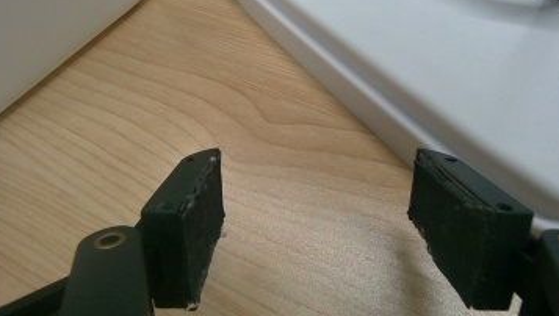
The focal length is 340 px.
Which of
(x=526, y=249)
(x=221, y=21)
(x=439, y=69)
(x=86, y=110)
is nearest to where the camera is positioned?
(x=526, y=249)

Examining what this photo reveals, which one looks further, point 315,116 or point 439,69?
point 315,116

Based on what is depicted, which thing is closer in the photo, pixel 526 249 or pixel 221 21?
pixel 526 249

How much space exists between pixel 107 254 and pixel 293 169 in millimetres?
89

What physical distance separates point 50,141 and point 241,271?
0.406 ft

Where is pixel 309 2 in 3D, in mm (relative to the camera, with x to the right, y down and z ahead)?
(14, -75, 162)

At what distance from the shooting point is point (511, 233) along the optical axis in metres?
0.07

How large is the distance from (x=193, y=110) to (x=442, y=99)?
0.372 feet

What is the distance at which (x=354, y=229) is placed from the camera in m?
0.12

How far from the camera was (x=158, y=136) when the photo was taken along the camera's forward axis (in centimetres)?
16.4

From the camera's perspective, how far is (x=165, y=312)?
0.12 metres

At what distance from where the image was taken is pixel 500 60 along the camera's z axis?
0.12m

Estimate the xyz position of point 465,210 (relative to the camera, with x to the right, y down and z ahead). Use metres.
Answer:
(0.040, 0.011, 0.072)

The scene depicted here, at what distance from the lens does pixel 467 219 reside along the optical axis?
0.07m

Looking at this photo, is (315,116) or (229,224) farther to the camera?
(315,116)

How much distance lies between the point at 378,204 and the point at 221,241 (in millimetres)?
61

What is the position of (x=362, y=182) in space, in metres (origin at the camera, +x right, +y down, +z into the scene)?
(0.033, 0.010, 0.134)

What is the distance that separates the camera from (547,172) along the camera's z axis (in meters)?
0.10

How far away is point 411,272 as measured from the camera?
113 mm

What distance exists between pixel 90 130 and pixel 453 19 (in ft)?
0.58

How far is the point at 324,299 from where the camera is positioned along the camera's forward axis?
0.368ft

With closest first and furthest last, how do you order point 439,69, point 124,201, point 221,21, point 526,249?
point 526,249, point 439,69, point 124,201, point 221,21

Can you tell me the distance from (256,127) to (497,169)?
0.10m
